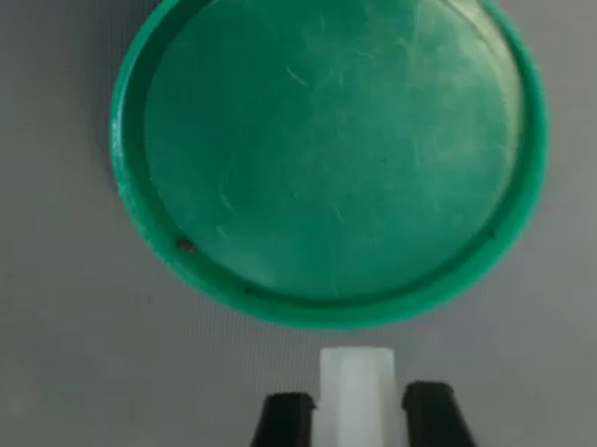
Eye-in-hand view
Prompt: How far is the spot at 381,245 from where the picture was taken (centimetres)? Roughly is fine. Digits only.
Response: 19

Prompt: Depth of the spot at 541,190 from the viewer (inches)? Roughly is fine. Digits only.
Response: 7

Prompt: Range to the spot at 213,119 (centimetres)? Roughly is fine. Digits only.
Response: 18

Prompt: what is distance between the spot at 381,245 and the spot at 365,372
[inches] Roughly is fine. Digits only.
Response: 3

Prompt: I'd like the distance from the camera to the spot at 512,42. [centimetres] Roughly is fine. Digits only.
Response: 17

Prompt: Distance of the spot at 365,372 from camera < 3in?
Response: No

